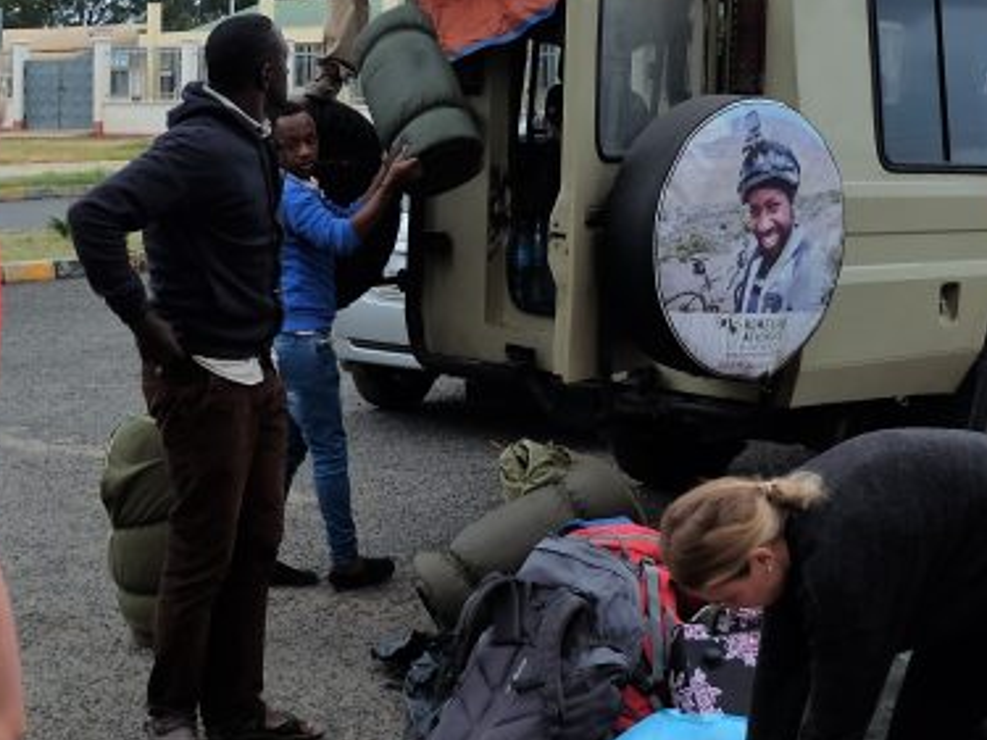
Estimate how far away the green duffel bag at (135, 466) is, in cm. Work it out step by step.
Edge pixels: (129, 417), (140, 528)
Real span ≈ 33.8 cm
Apparent span = √((140 - 129)² + (528 - 417)²) = 112 px
Focal length ≈ 1930 px
Depth = focal length · real span / apparent span = 1930 · 33.8 / 112 = 582.4 cm
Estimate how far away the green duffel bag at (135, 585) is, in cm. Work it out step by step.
Edge pixels: (145, 524), (138, 645)
Real span ≈ 37.4 cm
Apparent span = √((145 - 138)² + (645 - 524)²) = 121 px
Depth = focal length · real span / apparent span = 1930 · 37.4 / 121 = 596.5 cm
